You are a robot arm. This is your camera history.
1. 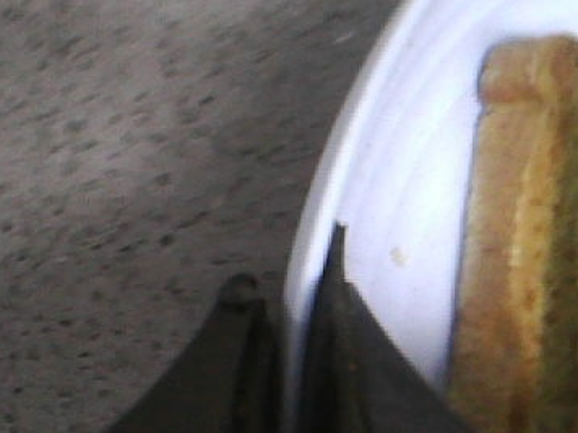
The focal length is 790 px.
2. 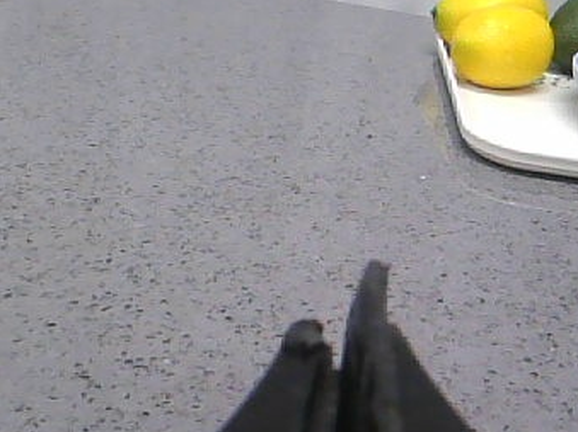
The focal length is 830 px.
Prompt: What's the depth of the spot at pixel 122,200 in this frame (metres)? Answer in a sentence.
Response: The depth at the spot at pixel 122,200 is 0.346 m.

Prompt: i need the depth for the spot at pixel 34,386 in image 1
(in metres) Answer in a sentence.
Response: Measured from the camera, the spot at pixel 34,386 in image 1 is 0.166 m away.

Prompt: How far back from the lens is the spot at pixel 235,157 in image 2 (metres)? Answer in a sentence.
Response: The z-distance from the camera to the spot at pixel 235,157 in image 2 is 0.401 m.

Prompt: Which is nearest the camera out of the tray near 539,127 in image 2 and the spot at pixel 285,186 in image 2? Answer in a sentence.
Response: Weighing the tray near 539,127 in image 2 against the spot at pixel 285,186 in image 2 for camera distance, the nearer is the spot at pixel 285,186 in image 2.

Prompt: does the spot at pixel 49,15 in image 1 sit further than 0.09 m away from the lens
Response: Yes.

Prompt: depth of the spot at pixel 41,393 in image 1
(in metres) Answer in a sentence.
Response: The camera sees the spot at pixel 41,393 in image 1 at a depth of 0.166 m.

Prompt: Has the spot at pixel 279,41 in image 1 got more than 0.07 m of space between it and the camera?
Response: Yes.

